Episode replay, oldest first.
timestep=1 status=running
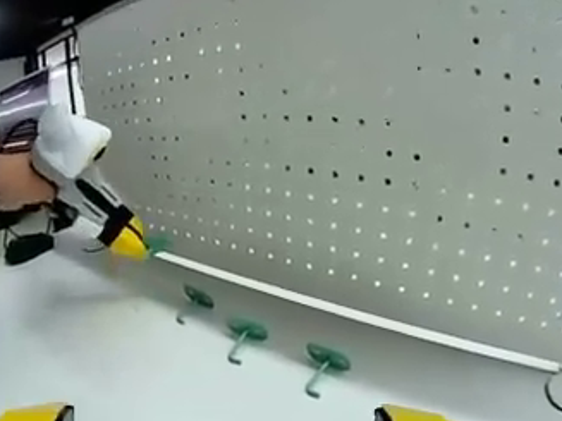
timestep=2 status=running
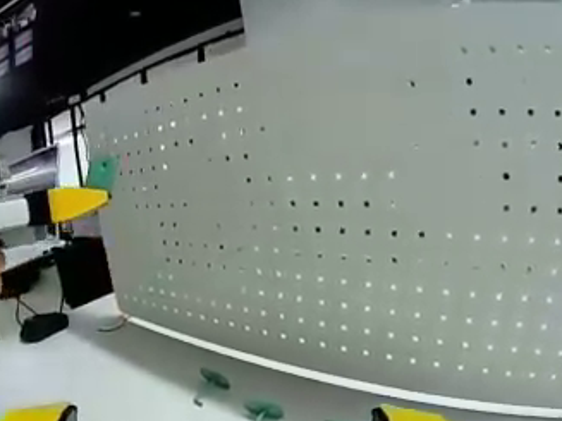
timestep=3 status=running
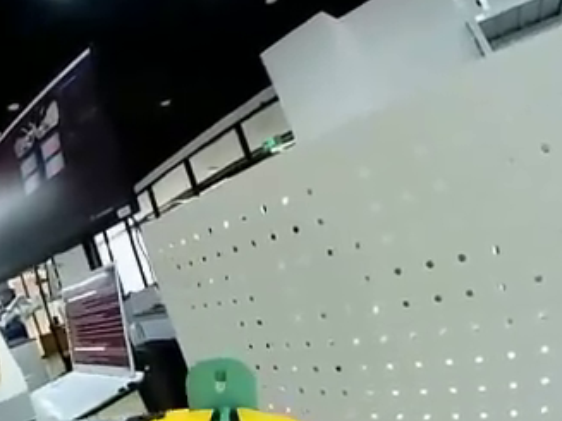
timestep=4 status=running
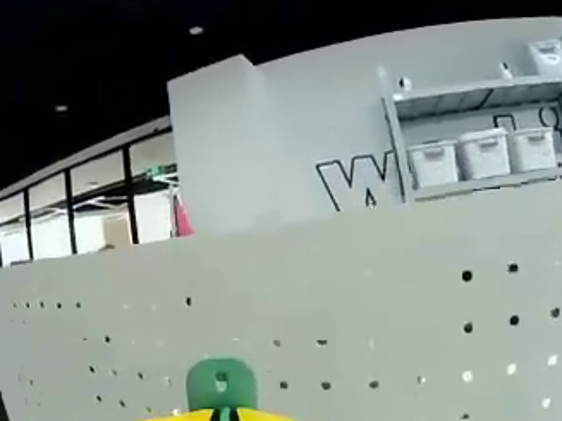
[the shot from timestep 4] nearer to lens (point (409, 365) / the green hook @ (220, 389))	the green hook @ (220, 389)
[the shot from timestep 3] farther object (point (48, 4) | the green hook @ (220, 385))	point (48, 4)
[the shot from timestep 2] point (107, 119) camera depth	499 millimeters
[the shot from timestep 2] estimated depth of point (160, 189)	465 millimeters
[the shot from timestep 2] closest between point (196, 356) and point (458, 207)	point (458, 207)
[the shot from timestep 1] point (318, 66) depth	318 millimeters
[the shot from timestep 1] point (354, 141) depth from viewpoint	326 millimeters
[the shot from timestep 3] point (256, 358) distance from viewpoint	361 millimeters
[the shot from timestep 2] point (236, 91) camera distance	376 millimeters
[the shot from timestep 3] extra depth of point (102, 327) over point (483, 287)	493 millimeters
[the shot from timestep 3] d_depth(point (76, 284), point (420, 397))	554 millimeters
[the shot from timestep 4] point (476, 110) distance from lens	2272 millimeters
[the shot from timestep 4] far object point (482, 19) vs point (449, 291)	point (482, 19)
